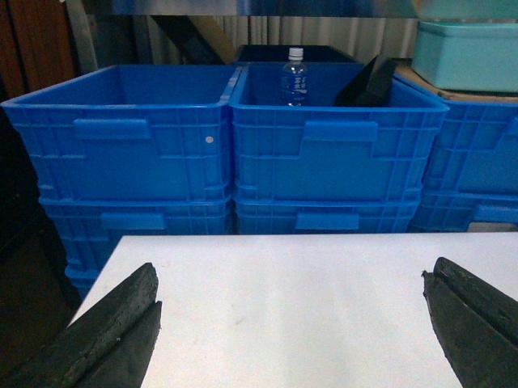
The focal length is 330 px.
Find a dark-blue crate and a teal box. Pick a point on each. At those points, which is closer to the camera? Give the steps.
Dark-blue crate: at (128, 132), depth ≈ 44.4 cm
Teal box: at (457, 56), depth ≈ 54.0 cm
Comparison: 44.4 < 54.0
Closer to the camera: dark-blue crate
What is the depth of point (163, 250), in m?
0.499
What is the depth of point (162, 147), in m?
0.471
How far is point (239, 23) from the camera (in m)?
1.730
